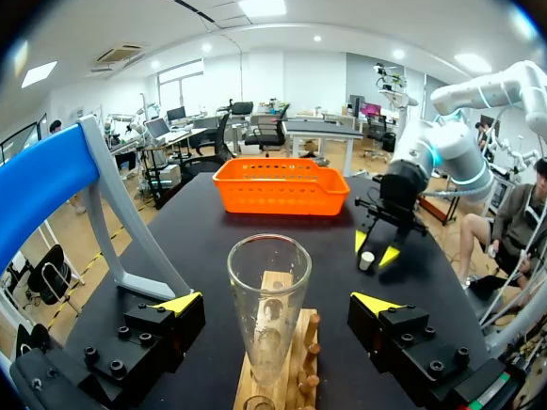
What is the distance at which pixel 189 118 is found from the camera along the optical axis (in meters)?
4.715

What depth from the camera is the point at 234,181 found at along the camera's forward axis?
40.1cm

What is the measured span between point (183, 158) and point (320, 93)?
3787 millimetres

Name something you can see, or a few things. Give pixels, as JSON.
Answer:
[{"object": "clear glass test tube", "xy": [267, 299]}]

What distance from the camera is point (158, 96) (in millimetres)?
4801

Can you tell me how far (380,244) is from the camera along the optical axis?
13.80 inches

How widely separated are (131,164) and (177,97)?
9.726 ft

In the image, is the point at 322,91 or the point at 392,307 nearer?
the point at 392,307

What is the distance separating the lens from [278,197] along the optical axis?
41.9 centimetres

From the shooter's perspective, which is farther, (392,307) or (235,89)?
(235,89)

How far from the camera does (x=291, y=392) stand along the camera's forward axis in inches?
5.26

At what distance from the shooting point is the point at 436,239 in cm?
146.7

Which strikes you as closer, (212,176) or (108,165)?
(108,165)

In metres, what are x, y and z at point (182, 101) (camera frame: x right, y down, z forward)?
(-2.651, -3.113, 4.861)

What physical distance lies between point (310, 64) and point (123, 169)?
4870 mm

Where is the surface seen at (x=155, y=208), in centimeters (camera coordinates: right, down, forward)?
(-137.0, 1.2, 204.6)

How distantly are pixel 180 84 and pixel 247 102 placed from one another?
403.2 cm

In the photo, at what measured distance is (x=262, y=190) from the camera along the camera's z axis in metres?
0.411
